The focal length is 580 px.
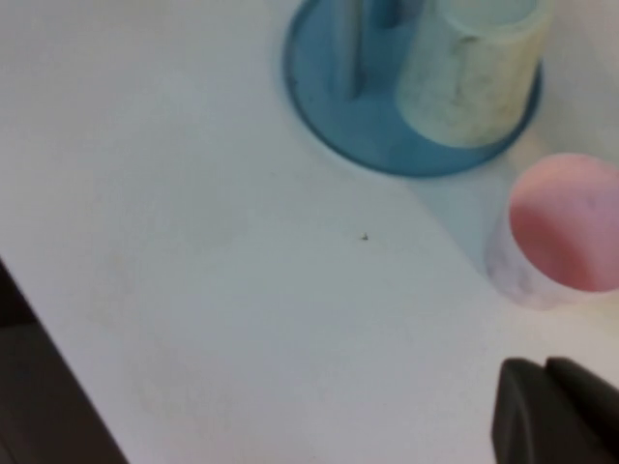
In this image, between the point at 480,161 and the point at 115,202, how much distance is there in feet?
0.842

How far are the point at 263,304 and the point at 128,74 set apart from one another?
0.682 feet

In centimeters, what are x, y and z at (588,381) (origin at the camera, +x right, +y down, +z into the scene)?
(4.9, 2.4, 10.4)

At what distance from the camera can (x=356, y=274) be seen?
39.2 centimetres

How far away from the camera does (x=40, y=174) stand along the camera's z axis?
42.1 cm

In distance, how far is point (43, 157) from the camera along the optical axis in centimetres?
42.5

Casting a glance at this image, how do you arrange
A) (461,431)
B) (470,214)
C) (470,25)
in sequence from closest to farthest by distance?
1. (470,25)
2. (461,431)
3. (470,214)

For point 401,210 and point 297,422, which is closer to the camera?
point 297,422

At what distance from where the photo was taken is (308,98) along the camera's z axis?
1.430 ft

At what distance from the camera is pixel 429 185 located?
41.1 cm

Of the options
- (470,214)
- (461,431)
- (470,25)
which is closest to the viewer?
(470,25)

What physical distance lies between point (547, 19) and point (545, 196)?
108mm

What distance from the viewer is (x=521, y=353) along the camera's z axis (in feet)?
1.225

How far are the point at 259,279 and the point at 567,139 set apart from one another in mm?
240

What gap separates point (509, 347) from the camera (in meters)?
0.374

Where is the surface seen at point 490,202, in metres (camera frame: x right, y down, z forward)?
(0.126, -0.029, 0.407)

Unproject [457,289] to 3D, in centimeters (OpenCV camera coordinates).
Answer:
(9.9, 3.0, 38.7)

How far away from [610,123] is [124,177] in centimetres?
35.0

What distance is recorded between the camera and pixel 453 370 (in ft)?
1.216

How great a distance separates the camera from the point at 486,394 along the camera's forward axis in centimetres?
36.6

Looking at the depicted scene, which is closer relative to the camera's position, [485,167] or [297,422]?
[297,422]

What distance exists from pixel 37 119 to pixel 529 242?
361 mm

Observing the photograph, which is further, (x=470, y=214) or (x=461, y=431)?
(x=470, y=214)
